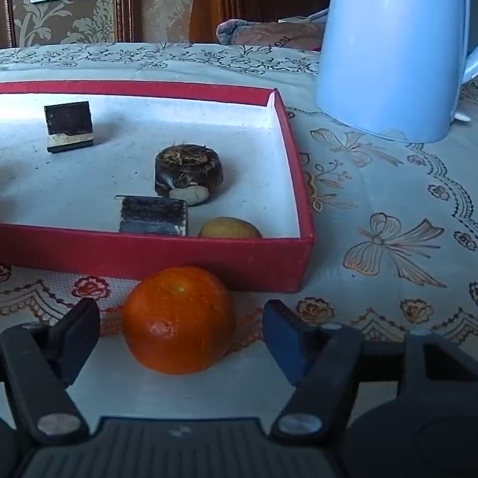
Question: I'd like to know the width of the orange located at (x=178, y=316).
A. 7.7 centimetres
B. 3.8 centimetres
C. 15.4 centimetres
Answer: B

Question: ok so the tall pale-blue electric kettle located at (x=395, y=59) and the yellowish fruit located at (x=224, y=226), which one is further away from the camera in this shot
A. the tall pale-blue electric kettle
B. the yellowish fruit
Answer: A

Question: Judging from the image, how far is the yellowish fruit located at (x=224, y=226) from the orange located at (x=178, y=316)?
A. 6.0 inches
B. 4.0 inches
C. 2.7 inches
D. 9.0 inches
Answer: C

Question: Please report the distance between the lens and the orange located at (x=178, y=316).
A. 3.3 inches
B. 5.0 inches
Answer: B

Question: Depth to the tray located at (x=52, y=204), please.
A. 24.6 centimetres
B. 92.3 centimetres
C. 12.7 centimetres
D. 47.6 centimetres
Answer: A

